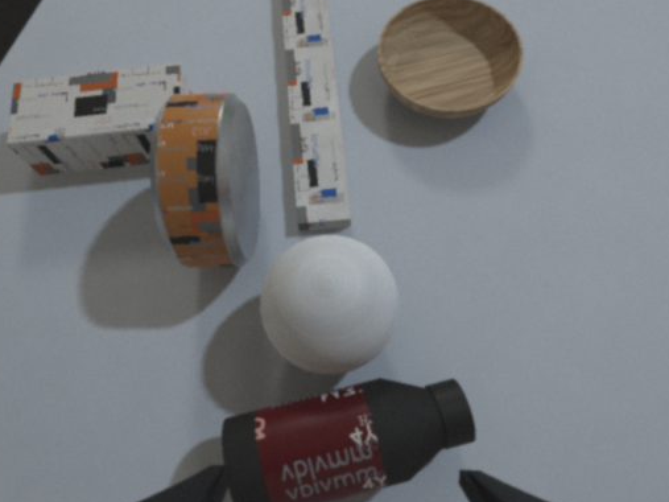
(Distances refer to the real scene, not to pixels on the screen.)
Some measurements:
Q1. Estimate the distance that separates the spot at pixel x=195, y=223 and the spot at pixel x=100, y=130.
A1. 108 millimetres

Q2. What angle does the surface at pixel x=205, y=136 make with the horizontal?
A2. 3 degrees

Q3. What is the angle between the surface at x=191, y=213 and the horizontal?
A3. 48 degrees

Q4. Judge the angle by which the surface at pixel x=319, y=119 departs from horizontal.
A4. 0 degrees

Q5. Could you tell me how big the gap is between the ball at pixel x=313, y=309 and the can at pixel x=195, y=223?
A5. 15 millimetres

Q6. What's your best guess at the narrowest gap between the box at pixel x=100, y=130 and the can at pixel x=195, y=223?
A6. 8 millimetres

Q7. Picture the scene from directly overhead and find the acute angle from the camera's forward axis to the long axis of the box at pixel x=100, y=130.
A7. 86 degrees

